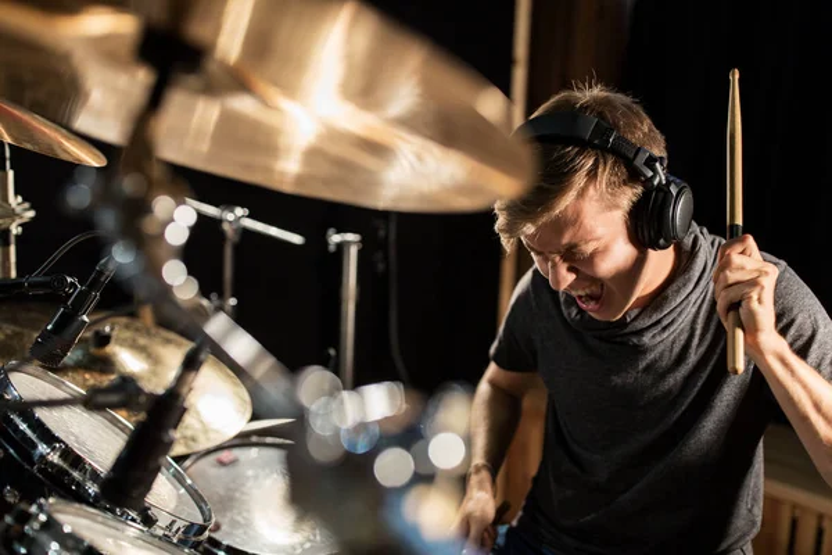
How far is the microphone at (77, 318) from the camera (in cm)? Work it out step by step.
Edge pixels: (115, 261), (39, 363)
Actual size across the view ≈ 13.5 cm
Apparent size = √((115 − 39)² + (363 − 261)²) = 127 px
Focal length ≈ 680 px
Depth = focal length × actual size ÷ apparent size = 680 × 13.5 ÷ 127 = 72.3 cm
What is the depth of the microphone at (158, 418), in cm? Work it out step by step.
Edge pixels: (202, 343), (116, 506)
Actual size across the view ≈ 13.6 cm
Apparent size = √((202 − 116)² + (506 − 343)²) = 184 px
Depth = focal length × actual size ÷ apparent size = 680 × 13.6 ÷ 184 = 50.3 cm
